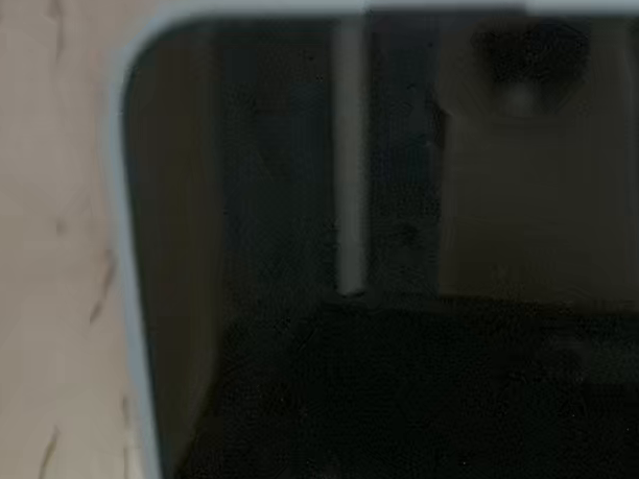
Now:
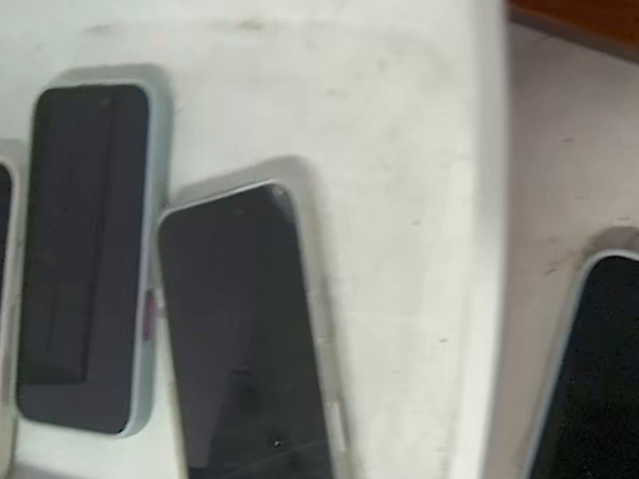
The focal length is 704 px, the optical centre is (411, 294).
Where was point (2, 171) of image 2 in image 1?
out of view
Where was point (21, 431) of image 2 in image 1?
out of view
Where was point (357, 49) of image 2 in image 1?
out of view
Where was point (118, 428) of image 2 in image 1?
out of view
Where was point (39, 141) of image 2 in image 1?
out of view
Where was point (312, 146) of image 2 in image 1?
out of view
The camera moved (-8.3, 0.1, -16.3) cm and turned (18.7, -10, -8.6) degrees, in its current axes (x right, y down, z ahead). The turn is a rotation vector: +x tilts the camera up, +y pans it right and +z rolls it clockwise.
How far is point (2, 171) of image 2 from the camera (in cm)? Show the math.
In image 1: out of view, so can't triangulate
Depth ~ 34.7 cm
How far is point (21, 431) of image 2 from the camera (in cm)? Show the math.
In image 1: out of view, so can't triangulate
Depth ~ 34.4 cm
